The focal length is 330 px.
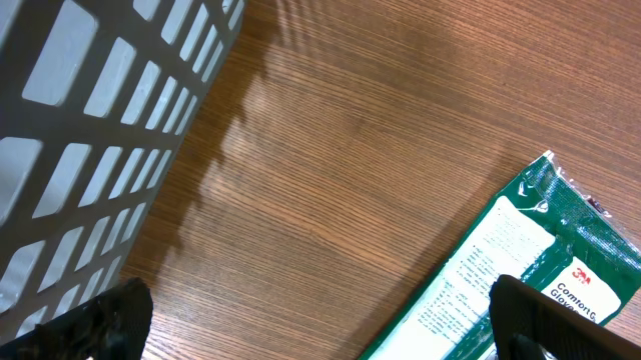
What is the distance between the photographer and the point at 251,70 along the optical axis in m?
0.25

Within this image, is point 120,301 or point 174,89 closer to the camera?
point 120,301

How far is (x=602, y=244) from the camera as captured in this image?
25.0 cm

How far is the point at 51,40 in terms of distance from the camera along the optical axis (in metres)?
0.08

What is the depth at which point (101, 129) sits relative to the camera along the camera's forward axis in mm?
114

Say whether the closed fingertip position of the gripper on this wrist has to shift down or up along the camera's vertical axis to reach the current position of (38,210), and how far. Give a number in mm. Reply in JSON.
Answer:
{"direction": "up", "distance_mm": 24}

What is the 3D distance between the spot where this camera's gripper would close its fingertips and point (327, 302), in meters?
0.17

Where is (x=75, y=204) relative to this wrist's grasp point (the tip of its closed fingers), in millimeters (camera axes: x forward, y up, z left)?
(27, 25, 92)

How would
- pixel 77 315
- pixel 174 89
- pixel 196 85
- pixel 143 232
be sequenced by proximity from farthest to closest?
pixel 143 232 → pixel 196 85 → pixel 174 89 → pixel 77 315

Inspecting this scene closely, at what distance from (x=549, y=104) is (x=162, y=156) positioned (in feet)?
0.95

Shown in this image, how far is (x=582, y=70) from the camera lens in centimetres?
25.8

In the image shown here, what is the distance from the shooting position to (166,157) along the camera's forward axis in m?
0.20

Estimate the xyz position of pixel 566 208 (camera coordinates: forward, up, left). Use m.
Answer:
(0.251, -0.022, -0.191)

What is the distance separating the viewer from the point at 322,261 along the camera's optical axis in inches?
9.94

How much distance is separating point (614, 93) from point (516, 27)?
96 millimetres

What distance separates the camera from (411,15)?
9.97 inches

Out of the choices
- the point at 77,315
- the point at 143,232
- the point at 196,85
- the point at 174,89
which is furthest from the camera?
the point at 143,232

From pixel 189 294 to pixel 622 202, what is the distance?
35.3cm

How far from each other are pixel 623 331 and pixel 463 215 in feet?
0.54

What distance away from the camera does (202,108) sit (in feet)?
0.82

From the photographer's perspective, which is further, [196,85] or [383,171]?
[383,171]

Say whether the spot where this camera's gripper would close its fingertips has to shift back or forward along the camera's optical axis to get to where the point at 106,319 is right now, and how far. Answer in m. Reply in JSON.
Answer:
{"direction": "back", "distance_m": 0.018}

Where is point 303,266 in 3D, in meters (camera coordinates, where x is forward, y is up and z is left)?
(0.252, -0.066, 0.014)

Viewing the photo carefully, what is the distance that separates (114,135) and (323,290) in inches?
7.21

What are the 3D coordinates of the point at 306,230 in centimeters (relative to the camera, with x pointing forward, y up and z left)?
(25.2, -3.8, 1.1)

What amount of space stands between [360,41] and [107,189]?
0.20m
